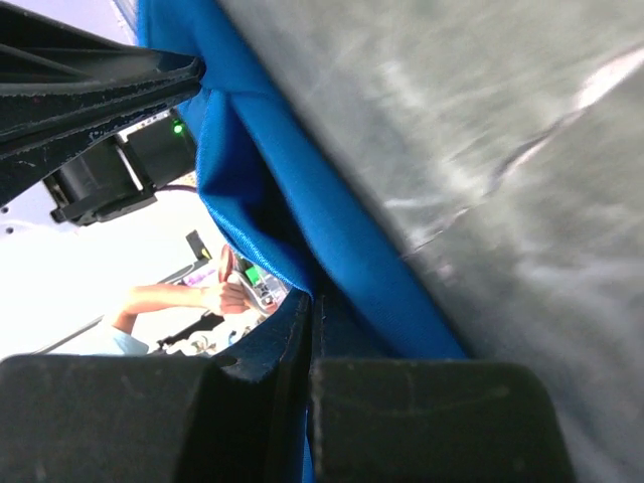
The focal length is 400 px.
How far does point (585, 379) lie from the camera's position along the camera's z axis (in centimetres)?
6.7

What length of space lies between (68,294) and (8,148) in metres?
2.690

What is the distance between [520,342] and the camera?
7.8 cm

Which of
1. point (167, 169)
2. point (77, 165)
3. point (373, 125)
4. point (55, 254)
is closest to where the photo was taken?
point (373, 125)

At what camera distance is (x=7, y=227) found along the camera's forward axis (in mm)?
352

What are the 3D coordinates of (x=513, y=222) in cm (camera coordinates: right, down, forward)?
(2.9, -0.3, 6.2)

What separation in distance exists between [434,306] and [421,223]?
0.029 m

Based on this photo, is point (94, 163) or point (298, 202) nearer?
point (298, 202)

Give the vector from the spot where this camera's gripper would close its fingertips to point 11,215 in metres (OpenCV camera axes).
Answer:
(-0.272, -0.039, 0.191)

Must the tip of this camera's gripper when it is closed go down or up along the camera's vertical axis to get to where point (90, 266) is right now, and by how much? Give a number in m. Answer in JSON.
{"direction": "down", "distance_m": 0.144}

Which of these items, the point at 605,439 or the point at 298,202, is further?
the point at 298,202

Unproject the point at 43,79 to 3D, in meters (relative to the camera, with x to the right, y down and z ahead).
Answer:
(-0.092, -0.051, 0.125)

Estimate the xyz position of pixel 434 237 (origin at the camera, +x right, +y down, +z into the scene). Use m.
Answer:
(0.023, 0.000, 0.088)

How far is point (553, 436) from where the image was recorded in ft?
0.098

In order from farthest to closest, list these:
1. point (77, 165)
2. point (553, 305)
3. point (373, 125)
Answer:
point (77, 165) > point (373, 125) > point (553, 305)

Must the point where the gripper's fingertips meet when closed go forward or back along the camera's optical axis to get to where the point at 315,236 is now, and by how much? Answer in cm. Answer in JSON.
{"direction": "back", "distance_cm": 4.0}

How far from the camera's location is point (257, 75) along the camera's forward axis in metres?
0.127

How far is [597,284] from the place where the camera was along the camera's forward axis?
0.054m

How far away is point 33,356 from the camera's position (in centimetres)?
3.4

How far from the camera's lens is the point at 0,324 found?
88.85 inches

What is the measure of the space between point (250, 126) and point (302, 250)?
0.043m

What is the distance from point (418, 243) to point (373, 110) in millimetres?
33

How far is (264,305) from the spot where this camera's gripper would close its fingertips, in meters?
0.865

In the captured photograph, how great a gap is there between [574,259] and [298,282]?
0.270ft

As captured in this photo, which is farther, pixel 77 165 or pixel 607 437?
pixel 77 165

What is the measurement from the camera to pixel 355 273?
0.103m

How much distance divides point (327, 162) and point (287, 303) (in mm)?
45
